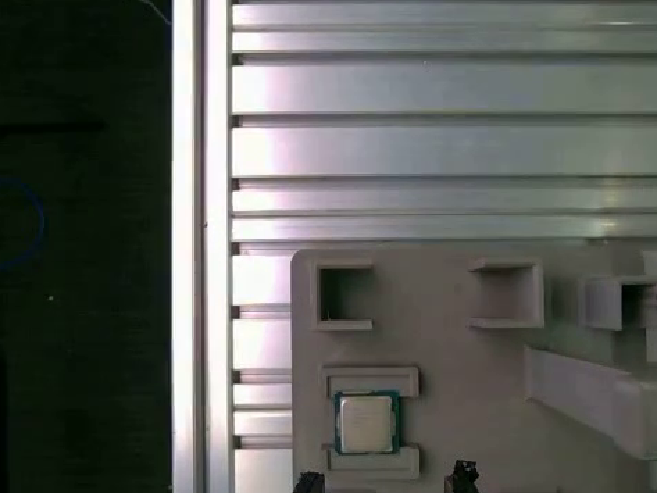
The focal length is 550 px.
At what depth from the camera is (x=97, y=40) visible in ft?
4.175

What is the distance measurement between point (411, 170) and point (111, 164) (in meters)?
1.048

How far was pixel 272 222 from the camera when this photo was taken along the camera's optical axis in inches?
13.79

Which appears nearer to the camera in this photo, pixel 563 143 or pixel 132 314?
pixel 563 143

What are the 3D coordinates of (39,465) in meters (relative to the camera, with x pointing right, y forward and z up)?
(-0.628, 1.186, -0.477)

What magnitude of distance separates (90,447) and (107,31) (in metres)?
0.922

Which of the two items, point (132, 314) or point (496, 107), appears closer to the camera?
point (496, 107)

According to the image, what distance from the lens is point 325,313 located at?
0.313m

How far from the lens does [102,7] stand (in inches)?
50.36

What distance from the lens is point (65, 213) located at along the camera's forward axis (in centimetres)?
123.9

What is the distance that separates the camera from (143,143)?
124.6cm

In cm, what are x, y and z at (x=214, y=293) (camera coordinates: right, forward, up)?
(-7.1, 34.6, -3.0)

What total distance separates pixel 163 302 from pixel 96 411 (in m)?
0.278

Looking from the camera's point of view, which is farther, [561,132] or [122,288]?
[122,288]

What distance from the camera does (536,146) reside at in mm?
348

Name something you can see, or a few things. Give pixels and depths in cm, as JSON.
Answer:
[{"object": "cpu", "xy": [364, 422], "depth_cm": 31.5}, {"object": "tray", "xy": [479, 404], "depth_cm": 32.7}]

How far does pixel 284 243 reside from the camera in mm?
350

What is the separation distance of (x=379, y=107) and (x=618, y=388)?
0.222 m
